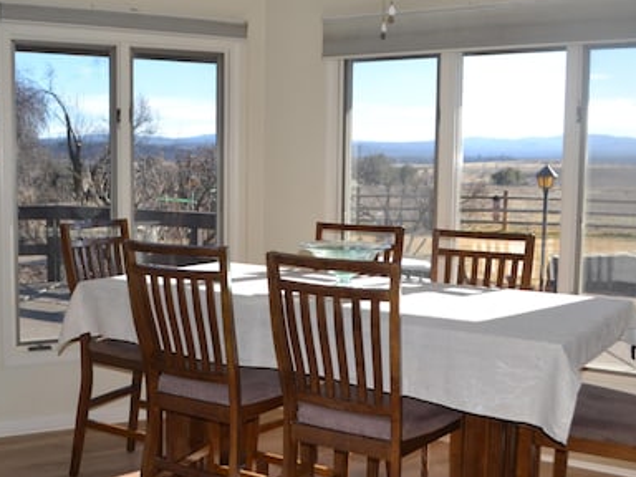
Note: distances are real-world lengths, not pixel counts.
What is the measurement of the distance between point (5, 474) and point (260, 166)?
216 cm

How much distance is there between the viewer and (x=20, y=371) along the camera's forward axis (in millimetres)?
4131

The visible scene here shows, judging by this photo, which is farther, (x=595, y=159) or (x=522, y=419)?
(x=595, y=159)

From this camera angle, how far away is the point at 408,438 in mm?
2543

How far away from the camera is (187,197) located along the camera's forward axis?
15.2 ft

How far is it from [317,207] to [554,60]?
4.73 ft

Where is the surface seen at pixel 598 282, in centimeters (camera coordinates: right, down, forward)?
(130, 20, 403)

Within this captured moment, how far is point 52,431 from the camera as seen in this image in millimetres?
4190

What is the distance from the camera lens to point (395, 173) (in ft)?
14.8

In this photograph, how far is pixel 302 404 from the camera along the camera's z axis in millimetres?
2635

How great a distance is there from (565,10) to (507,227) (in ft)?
3.46

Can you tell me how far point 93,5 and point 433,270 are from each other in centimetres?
215

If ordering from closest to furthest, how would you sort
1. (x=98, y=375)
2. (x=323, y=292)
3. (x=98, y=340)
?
1. (x=323, y=292)
2. (x=98, y=340)
3. (x=98, y=375)

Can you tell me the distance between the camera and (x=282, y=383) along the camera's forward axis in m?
2.63

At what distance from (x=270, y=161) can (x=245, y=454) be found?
6.50ft

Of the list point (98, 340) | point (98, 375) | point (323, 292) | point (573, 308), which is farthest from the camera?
point (98, 375)

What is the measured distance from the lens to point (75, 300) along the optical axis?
10.8ft

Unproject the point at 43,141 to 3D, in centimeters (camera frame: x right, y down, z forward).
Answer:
(-140, -50, 417)

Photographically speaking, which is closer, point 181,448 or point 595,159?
point 181,448

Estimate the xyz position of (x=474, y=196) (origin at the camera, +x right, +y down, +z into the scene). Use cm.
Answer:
(78, -21, 429)

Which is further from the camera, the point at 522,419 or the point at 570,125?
the point at 570,125

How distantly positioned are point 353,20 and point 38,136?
1737 millimetres

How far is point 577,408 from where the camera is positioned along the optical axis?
2.74m
